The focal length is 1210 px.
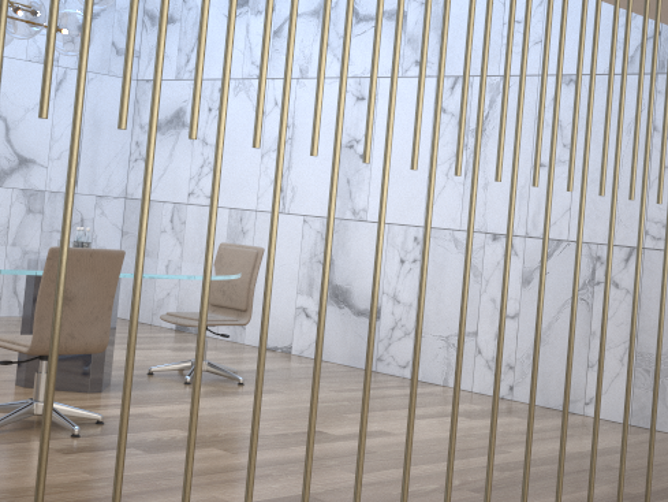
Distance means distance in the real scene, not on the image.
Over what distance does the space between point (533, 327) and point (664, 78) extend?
2.10 m

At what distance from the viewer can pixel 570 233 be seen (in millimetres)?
9088

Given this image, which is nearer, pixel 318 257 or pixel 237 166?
pixel 318 257

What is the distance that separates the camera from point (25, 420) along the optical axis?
6.79m

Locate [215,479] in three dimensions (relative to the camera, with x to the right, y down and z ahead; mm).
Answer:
(-562, 1072, 5816)

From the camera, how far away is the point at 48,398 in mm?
3002

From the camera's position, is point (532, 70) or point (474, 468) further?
point (532, 70)

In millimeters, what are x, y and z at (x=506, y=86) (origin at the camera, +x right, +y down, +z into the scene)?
(616, -587, 4312)

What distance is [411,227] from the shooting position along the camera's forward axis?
33.2 ft

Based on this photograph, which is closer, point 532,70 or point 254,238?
point 532,70

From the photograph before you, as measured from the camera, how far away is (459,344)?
4239 millimetres

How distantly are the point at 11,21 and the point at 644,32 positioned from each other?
144 inches

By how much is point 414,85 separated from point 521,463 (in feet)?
13.5

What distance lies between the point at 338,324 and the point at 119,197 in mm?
3302

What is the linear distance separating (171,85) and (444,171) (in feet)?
12.0

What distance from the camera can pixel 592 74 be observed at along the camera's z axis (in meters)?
4.74

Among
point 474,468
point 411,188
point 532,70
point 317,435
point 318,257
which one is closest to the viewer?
point 474,468

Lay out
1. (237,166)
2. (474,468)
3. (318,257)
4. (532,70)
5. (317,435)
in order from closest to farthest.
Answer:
1. (474,468)
2. (317,435)
3. (532,70)
4. (318,257)
5. (237,166)

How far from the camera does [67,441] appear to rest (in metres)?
6.35

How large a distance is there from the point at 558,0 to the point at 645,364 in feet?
9.21

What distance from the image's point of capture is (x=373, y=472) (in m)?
6.31

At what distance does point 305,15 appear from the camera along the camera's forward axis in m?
11.0

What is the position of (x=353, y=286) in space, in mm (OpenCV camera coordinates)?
(164, 302, 10525)
